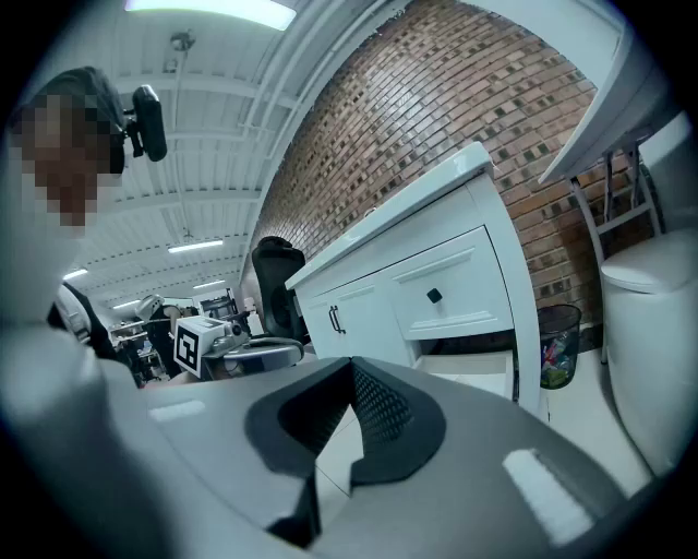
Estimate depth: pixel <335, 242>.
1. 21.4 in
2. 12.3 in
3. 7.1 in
1. 21.4 in
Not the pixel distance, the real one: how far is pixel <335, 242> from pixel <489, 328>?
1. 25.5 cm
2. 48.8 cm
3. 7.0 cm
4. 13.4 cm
2. 48.8 cm
